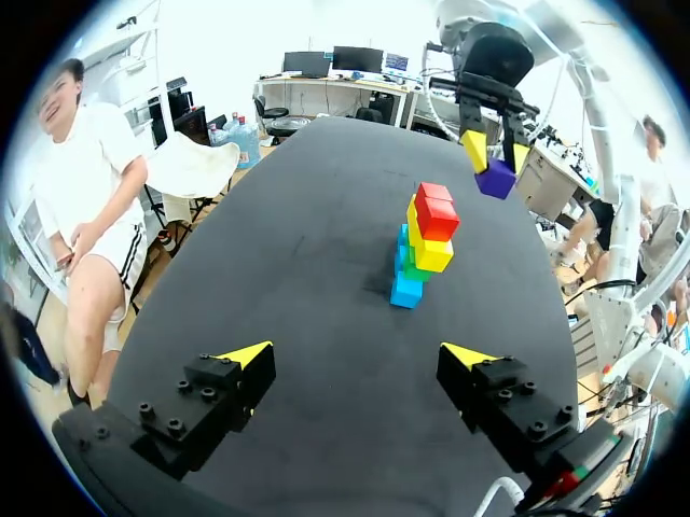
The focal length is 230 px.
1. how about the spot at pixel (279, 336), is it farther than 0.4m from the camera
no
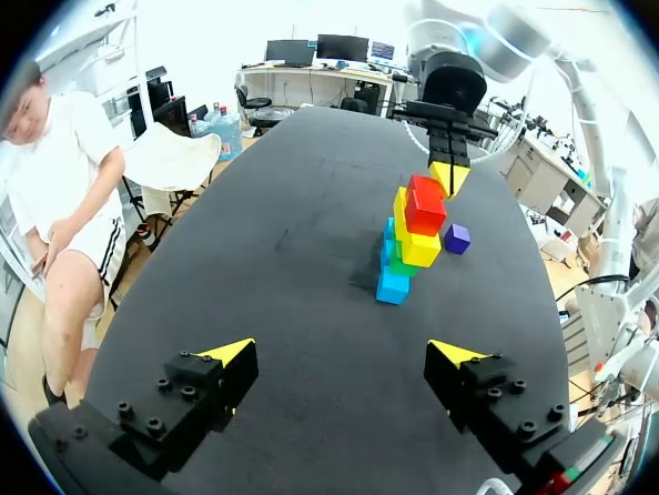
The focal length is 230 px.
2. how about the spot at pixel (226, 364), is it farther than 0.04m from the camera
yes
